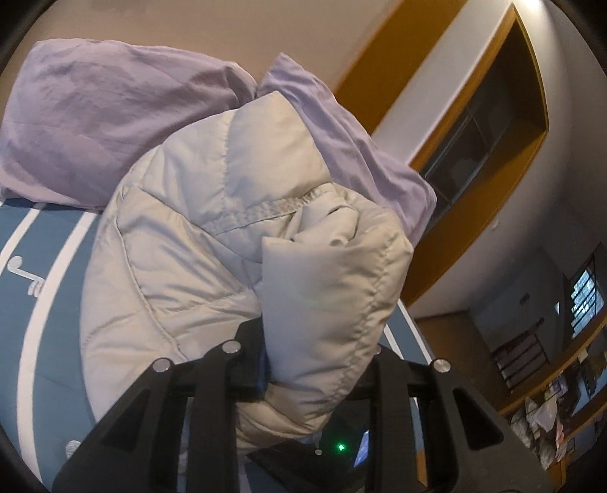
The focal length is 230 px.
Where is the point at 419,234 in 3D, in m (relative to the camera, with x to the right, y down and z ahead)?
(0.397, -0.044, 0.724)

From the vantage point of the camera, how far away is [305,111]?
1.309ft

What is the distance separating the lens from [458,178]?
1213 millimetres

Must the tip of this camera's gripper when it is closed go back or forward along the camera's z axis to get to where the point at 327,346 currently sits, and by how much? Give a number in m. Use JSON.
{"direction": "back", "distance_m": 0.060}

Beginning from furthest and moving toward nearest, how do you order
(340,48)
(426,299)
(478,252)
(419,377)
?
1. (426,299)
2. (478,252)
3. (340,48)
4. (419,377)

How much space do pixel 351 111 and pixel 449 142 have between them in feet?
2.898

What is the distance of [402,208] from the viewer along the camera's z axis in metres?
0.591

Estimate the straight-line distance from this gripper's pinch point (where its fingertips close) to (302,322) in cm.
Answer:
5.9

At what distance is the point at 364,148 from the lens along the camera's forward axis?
0.477 metres

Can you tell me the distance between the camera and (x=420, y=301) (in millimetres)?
1586

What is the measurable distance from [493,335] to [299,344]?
146.06 inches

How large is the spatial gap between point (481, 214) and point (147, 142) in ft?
5.371

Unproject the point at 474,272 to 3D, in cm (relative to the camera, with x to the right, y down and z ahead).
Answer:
(149.6, 20.9, 162.3)

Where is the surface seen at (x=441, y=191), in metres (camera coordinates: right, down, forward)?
(0.879, -0.355, 1.263)

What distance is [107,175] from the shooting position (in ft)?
0.908

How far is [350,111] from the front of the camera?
50.5 centimetres

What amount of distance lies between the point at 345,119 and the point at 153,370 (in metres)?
0.516

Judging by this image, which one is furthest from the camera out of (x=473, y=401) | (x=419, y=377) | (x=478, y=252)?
(x=478, y=252)

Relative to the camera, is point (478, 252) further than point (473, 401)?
Yes

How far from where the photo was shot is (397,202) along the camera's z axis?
0.581 m

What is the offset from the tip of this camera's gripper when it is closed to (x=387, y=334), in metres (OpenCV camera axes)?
(0.202, 0.167, 0.366)

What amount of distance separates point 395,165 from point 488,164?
46.48 inches

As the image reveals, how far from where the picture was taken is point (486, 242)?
131.0 cm

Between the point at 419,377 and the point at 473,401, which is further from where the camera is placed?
the point at 419,377

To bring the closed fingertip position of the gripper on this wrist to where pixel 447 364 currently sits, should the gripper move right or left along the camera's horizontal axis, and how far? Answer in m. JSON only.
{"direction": "right", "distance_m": 0.052}

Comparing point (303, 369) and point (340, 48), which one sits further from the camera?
point (340, 48)

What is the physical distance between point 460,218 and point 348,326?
1623mm
